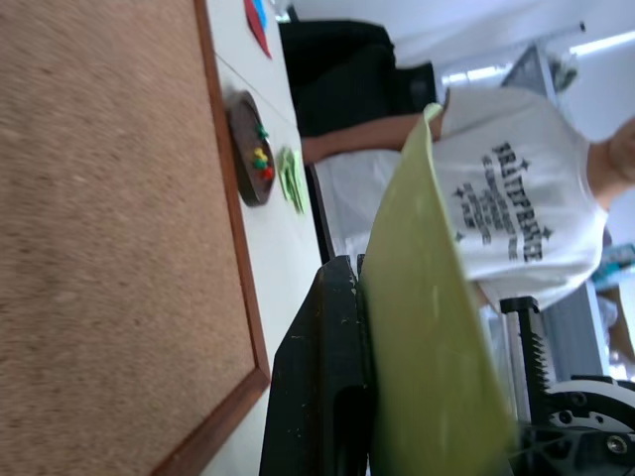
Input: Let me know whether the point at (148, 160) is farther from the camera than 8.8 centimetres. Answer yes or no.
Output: Yes.
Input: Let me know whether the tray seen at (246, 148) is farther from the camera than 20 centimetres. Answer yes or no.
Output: Yes.
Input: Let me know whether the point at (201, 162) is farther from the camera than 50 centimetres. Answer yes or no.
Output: No.
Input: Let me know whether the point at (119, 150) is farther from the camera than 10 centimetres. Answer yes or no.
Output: Yes.
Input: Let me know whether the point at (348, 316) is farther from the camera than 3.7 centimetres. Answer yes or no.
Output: Yes.
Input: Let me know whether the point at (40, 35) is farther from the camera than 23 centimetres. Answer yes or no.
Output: No.
